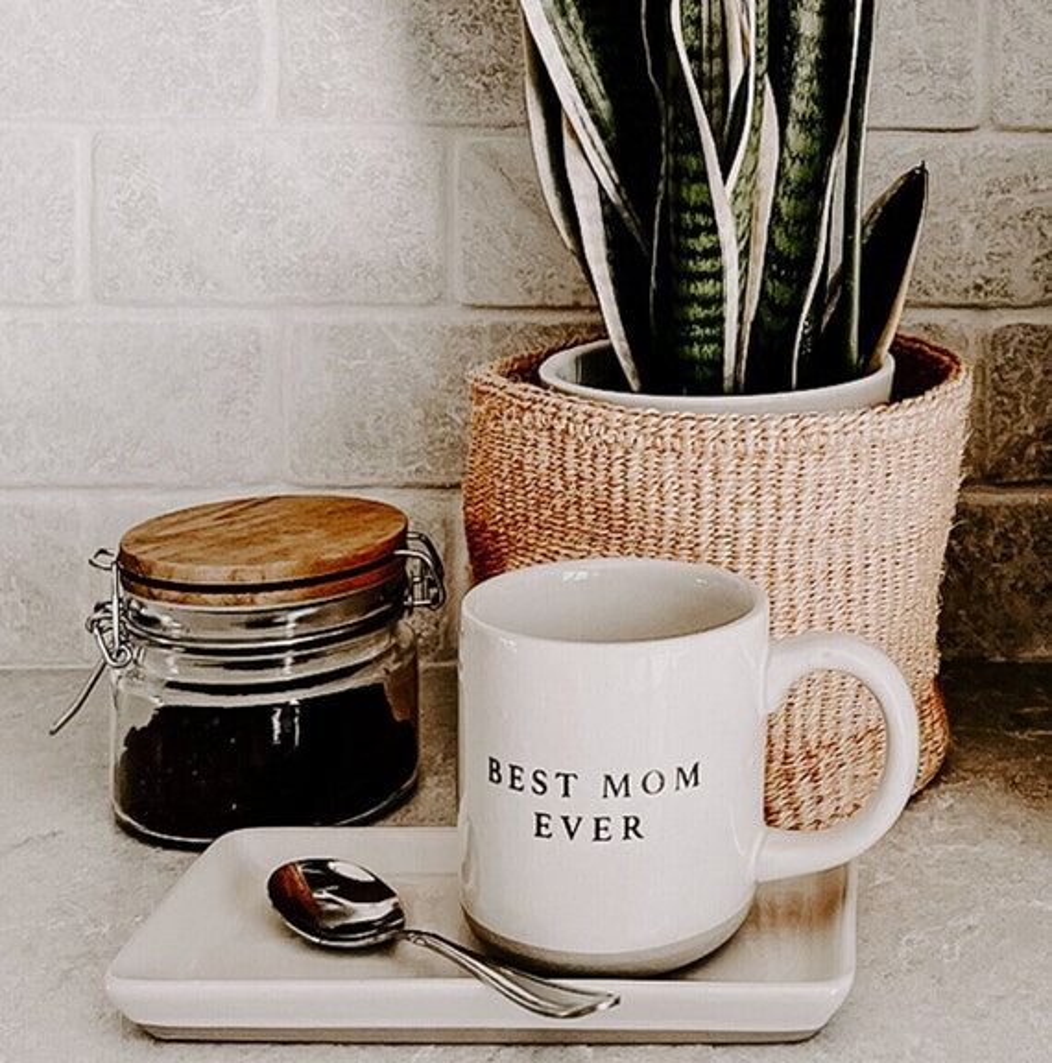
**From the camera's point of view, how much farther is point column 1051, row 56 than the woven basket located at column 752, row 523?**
by 18.0 cm

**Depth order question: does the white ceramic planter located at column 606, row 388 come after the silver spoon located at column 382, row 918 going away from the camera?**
Yep

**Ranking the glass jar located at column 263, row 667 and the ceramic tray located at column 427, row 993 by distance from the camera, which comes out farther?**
I'd go with the glass jar.

